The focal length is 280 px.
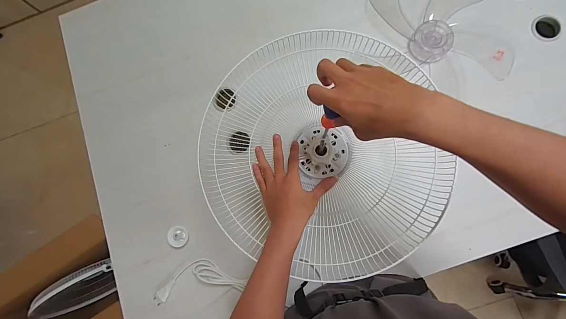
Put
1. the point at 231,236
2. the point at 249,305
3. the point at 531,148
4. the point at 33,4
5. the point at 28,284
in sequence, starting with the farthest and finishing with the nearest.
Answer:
1. the point at 33,4
2. the point at 28,284
3. the point at 231,236
4. the point at 249,305
5. the point at 531,148

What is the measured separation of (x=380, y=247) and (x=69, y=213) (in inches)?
68.47

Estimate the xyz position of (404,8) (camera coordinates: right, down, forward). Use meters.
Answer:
(0.309, -0.383, 0.713)

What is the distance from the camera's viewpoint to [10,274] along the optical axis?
3.437 feet

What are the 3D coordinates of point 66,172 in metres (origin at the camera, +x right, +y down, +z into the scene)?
(-1.185, 0.069, 1.531)

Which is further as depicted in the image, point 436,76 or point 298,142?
point 436,76

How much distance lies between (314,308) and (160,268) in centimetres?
40.5

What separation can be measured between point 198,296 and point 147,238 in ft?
0.626

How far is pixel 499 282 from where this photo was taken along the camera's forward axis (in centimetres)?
120.2

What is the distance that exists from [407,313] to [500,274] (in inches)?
47.80

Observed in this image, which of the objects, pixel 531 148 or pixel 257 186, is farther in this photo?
pixel 257 186

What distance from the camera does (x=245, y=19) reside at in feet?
2.456

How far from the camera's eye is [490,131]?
275mm

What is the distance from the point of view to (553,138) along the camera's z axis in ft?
0.866

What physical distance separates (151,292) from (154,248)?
0.327 feet

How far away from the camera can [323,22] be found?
756mm

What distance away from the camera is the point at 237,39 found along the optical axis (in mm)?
753

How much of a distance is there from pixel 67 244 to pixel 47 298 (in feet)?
0.657

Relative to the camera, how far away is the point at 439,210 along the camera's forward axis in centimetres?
46.2

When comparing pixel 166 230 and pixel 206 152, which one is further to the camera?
pixel 166 230

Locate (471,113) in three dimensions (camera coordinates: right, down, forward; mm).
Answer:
(191, -47, 285)

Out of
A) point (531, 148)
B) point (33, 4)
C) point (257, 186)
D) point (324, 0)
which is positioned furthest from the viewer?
point (33, 4)

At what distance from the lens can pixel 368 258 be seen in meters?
0.479
